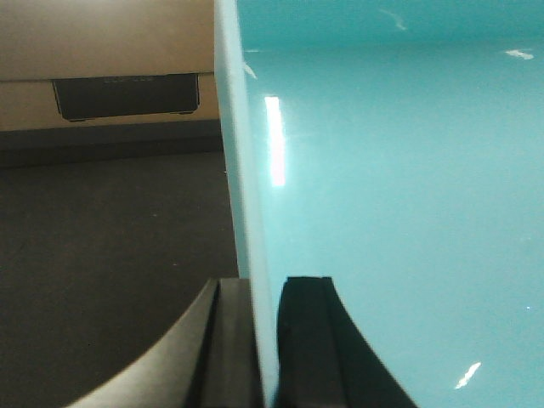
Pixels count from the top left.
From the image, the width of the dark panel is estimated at 69mm.
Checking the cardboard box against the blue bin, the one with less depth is the blue bin.
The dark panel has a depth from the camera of 753mm.
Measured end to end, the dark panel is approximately 243mm.
